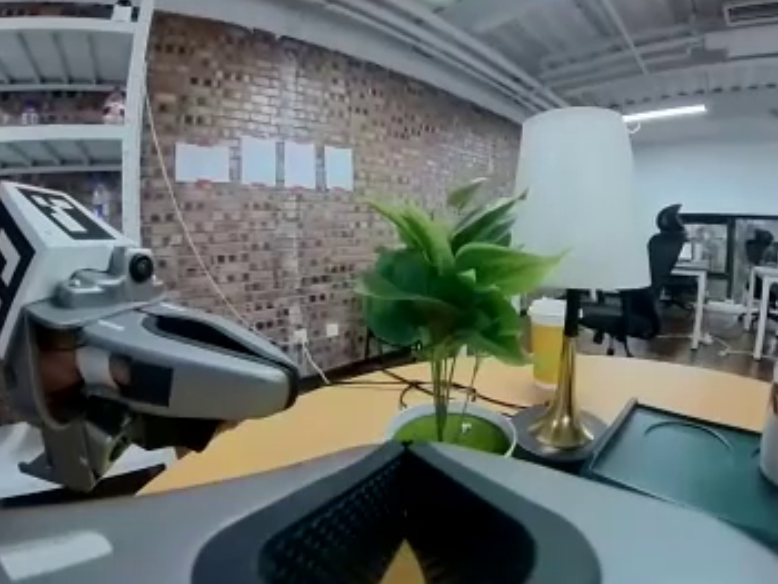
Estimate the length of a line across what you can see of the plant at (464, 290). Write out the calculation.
Real size ≈ 11.7 cm
Edge pixels: (404, 204), (514, 363)
Size in the image = √((514 − 404)² + (363 − 204)²) = 193 px
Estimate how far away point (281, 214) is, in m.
2.039
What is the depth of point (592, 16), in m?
2.338
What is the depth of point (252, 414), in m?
0.145
